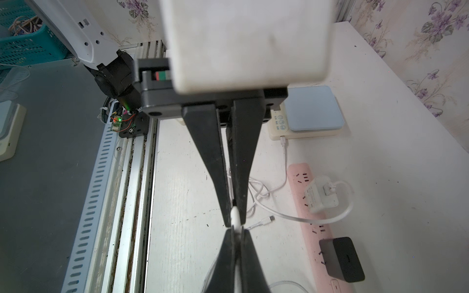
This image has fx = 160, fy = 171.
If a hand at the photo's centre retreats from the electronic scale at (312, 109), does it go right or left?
left

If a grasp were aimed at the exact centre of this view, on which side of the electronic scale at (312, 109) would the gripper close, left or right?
left

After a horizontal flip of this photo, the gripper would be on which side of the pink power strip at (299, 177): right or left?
right

